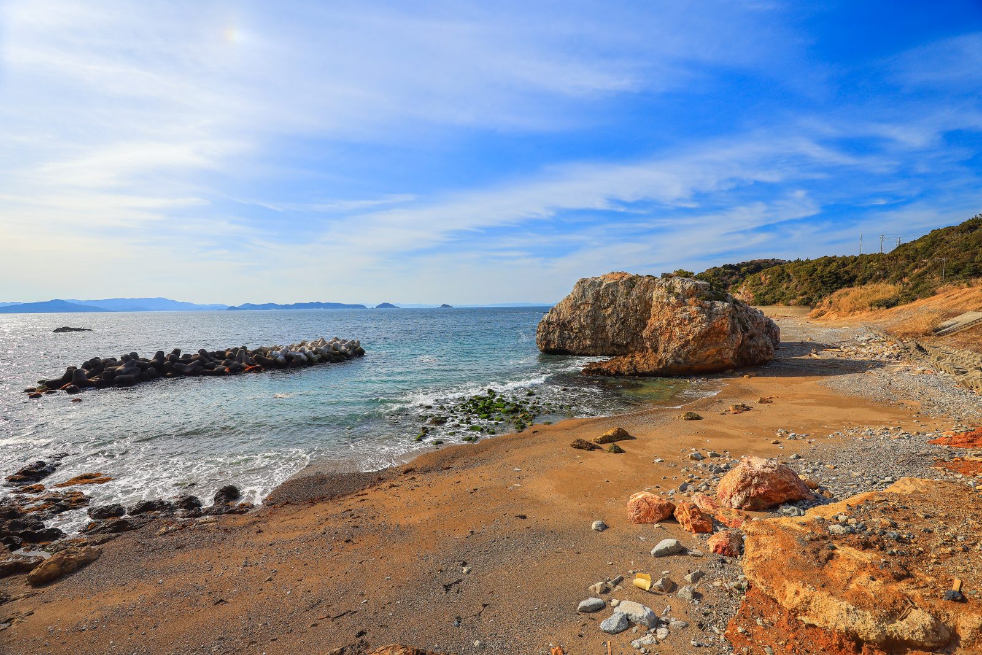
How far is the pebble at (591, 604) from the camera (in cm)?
456.2
